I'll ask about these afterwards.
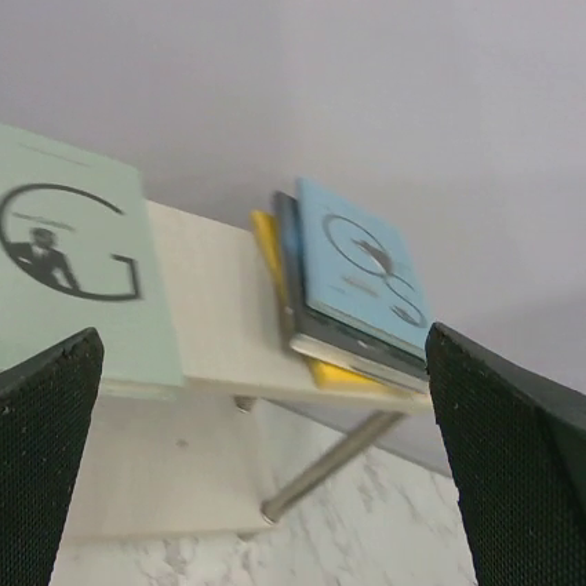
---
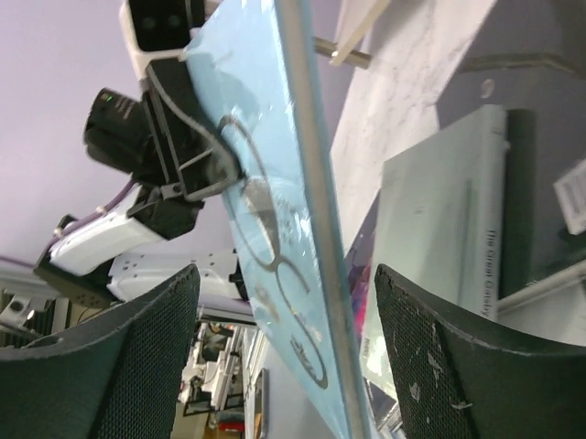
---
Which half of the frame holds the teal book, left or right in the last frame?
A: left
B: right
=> B: right
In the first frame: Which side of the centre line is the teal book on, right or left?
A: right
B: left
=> B: left
